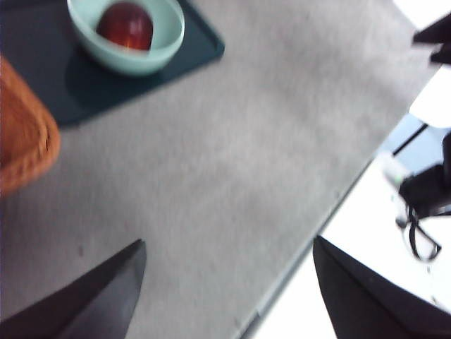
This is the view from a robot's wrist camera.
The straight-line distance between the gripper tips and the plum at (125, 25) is 31.1 centimetres.
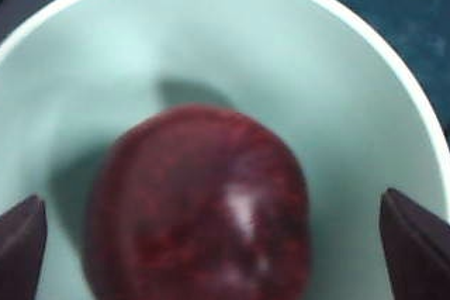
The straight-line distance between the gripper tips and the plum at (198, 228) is 3.0 centimetres.
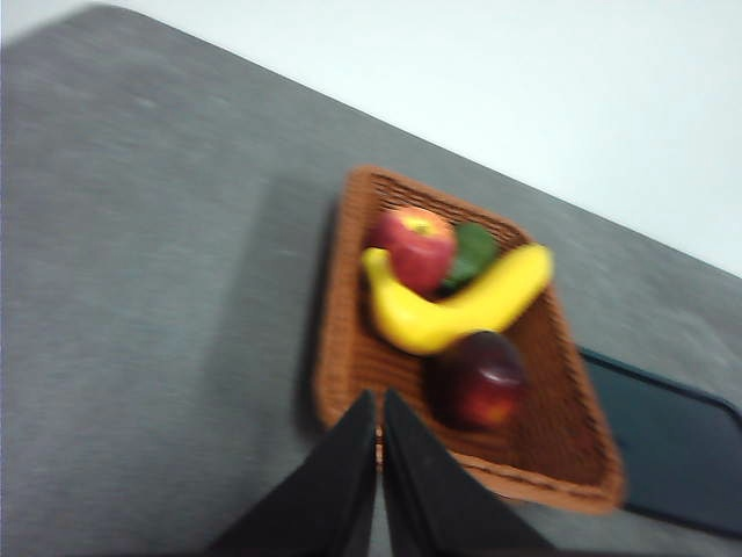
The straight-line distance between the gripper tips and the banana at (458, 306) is 27.5 centimetres.
